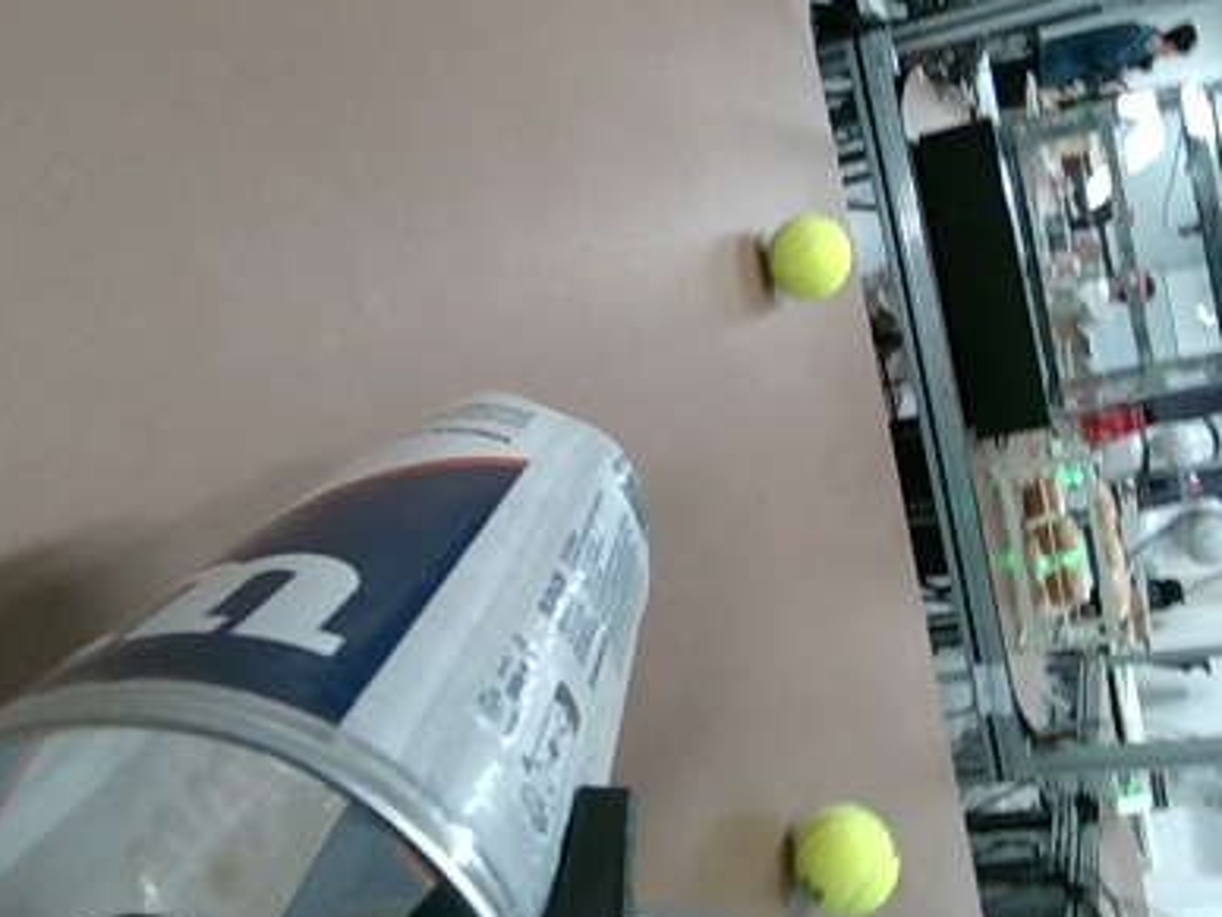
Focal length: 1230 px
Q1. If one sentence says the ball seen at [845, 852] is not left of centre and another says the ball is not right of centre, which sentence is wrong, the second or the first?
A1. the second

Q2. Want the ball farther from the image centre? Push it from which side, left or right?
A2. left

